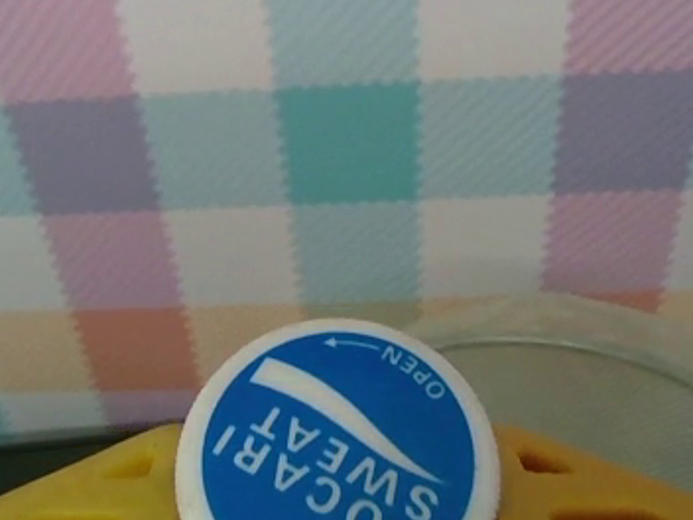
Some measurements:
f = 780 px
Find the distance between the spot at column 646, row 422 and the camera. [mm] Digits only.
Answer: 373
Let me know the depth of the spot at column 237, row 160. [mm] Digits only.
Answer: 498
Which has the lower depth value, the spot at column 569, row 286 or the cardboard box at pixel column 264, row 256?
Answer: No cardboard box in view.
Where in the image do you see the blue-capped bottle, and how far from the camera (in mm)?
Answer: column 335, row 489, 74 mm
